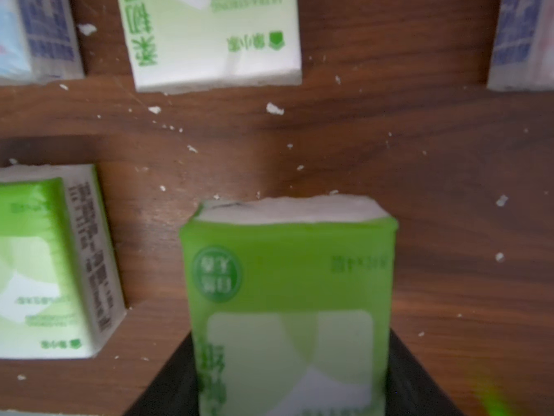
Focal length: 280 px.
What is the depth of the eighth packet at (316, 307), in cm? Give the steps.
Actual span ≈ 5.1 cm
Endpoints: (189, 307), (391, 307)
Apparent span = 391 - 189 = 202 px
Depth = focal length × actual span / apparent span = 280 × 5.1 / 202 = 7.1 cm
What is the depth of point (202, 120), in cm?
12.0
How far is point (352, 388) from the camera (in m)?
0.072
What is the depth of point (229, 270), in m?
0.068
